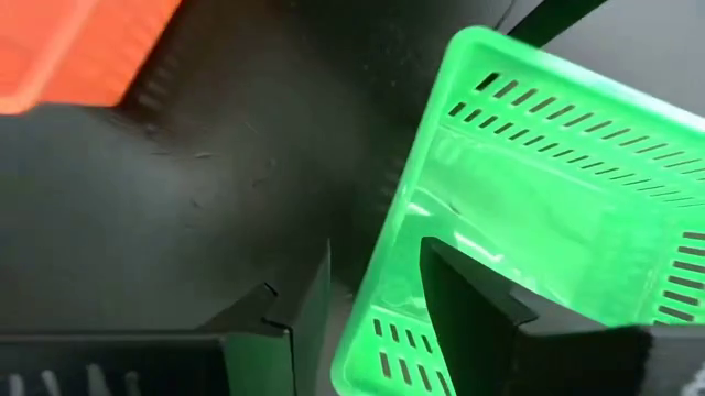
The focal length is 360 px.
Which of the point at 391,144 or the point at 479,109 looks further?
the point at 391,144

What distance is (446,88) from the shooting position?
0.10m

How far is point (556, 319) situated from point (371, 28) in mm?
143

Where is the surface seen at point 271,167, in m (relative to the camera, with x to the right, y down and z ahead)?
(-0.035, -0.013, 0.159)

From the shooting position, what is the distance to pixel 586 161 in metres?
0.14

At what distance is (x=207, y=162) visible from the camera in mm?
157

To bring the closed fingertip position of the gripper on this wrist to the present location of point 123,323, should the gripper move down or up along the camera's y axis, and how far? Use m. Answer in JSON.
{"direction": "down", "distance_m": 0.036}

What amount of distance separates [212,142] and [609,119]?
0.485 feet

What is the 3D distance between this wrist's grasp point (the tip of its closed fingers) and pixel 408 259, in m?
0.05

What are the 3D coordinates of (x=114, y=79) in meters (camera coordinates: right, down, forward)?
(-0.092, -0.046, 0.139)

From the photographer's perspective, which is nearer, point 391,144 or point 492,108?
point 492,108

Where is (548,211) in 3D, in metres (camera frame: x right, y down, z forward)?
(0.090, 0.007, 0.163)

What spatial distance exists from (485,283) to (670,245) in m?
0.15

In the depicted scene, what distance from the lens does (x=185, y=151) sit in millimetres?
156

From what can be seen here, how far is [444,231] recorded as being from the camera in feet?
0.52

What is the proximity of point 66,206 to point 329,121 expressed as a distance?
0.12m

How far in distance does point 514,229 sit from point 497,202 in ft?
0.05

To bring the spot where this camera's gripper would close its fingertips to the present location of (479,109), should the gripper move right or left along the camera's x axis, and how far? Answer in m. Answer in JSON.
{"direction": "right", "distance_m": 0.037}

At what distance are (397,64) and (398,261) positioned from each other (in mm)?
89

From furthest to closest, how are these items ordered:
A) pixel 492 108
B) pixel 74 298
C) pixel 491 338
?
pixel 74 298, pixel 492 108, pixel 491 338

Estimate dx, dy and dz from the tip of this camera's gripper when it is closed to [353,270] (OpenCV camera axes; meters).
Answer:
(-0.009, 0.014, 0.050)

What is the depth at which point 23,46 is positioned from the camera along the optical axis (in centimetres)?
14.8

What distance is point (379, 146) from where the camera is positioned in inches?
6.37

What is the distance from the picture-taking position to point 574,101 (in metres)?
0.10

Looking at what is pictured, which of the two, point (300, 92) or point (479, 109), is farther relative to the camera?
point (300, 92)

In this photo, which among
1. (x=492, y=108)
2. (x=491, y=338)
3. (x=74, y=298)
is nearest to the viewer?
(x=491, y=338)

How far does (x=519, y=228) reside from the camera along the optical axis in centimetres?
16.2
